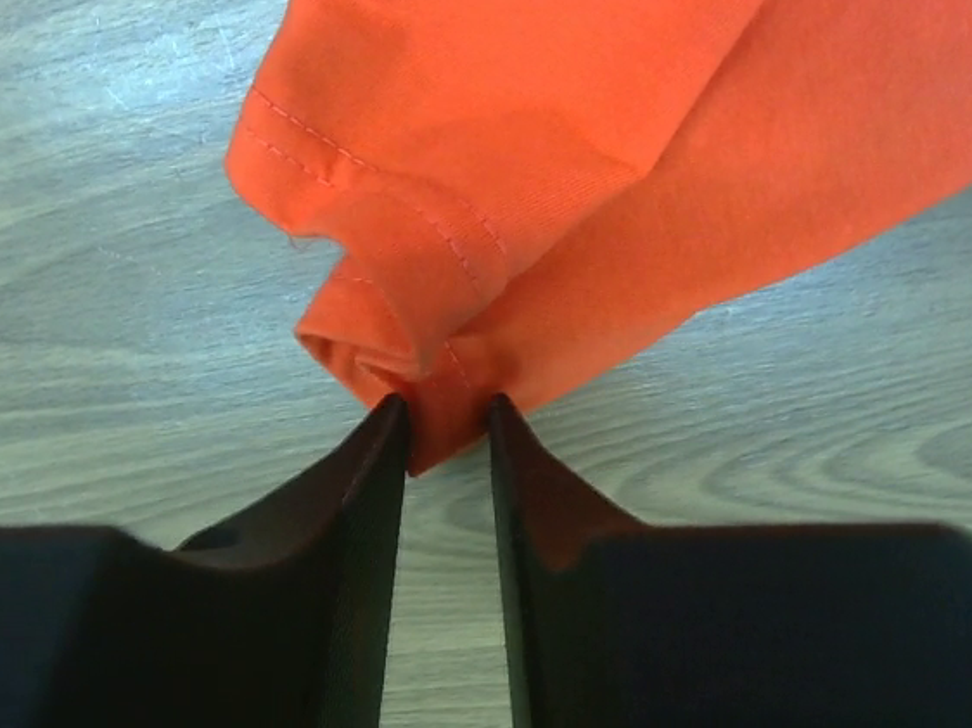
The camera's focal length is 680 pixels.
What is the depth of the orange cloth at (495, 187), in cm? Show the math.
Physical size ≈ 13.8 cm
Edges: (237, 187), (962, 187)
Apparent size = 962 - 237 = 725 px
Depth = focal length × physical size / apparent size = 680 × 13.8 / 725 = 12.9 cm
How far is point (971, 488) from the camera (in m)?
0.15
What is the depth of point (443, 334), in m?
0.13
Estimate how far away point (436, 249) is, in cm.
12.5
